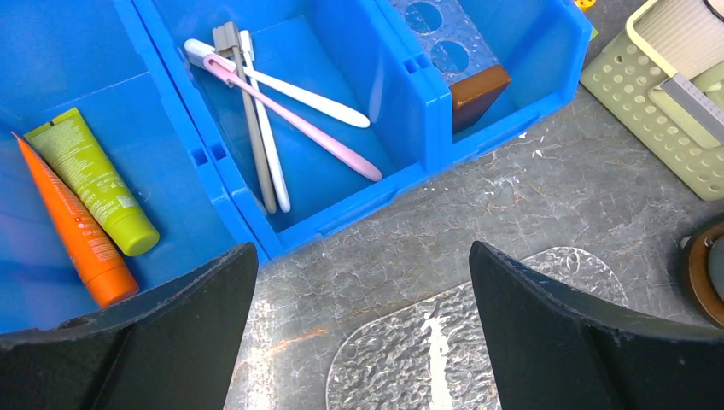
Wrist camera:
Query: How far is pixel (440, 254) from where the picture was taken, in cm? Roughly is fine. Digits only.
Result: 34
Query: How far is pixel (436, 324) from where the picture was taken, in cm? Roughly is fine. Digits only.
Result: 32
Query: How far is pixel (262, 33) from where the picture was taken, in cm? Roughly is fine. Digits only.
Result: 37
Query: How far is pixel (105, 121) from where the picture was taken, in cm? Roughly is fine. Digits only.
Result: 33
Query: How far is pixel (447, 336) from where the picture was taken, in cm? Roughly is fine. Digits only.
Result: 32
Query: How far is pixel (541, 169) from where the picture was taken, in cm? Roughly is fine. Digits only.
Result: 38
